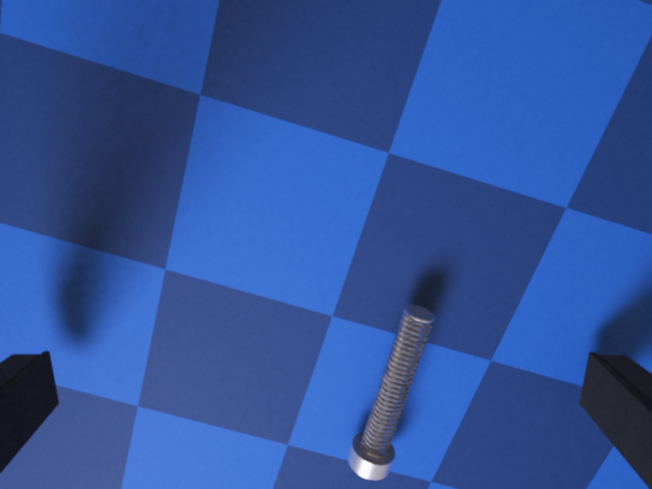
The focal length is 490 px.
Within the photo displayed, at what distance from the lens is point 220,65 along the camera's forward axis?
81mm

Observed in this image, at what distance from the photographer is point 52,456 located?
112 mm

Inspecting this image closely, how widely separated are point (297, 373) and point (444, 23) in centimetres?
7.1

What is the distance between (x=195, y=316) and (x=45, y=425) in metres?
0.046

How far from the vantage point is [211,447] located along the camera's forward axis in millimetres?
109

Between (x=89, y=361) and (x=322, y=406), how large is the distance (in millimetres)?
50

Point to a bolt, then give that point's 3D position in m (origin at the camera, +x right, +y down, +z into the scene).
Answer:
(391, 396), at (0.013, 0.030, 0.095)

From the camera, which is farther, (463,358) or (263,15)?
(463,358)

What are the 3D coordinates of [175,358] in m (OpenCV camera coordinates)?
(-0.031, 0.024, 0.101)

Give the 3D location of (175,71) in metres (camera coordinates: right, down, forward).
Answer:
(-0.025, -0.029, 0.082)

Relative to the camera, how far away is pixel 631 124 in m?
0.083

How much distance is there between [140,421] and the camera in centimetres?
10.7

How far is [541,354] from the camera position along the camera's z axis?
9.9 cm

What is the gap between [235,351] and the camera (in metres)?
0.101

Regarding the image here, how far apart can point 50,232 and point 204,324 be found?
34 millimetres

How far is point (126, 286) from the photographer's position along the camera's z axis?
0.096 meters

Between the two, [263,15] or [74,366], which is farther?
[74,366]
